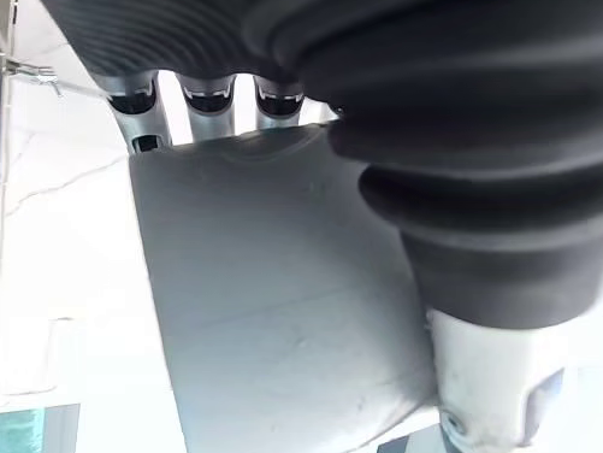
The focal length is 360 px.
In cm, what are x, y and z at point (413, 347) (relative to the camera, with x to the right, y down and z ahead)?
(2.5, 2.7, 8.3)

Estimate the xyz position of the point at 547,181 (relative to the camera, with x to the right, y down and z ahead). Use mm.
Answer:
(34, -6, 52)

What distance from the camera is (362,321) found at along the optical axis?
81 mm

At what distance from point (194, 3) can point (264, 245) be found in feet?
0.163

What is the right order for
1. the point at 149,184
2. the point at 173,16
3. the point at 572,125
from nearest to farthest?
the point at 572,125, the point at 173,16, the point at 149,184

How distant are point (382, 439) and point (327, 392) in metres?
0.019

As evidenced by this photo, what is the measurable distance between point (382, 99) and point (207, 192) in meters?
0.050

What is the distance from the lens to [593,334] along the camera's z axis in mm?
108

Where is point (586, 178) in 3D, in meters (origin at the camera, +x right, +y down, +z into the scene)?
(0.040, -0.007, 0.052)

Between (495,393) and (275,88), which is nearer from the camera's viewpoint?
(495,393)

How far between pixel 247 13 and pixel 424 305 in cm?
6.4

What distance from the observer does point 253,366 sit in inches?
3.03

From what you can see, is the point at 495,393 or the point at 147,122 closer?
the point at 495,393

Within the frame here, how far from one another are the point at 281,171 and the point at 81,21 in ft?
0.170

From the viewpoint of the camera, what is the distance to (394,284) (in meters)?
0.084

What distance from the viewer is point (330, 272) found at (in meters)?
0.082

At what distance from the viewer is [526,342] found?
2.62 inches

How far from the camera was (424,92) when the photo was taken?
0.162 feet

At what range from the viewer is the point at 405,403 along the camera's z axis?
0.084 m

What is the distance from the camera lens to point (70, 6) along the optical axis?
6.6cm

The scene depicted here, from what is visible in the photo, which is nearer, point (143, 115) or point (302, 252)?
point (302, 252)

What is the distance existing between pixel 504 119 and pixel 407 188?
19 mm

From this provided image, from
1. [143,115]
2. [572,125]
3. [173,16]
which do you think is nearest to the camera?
[572,125]
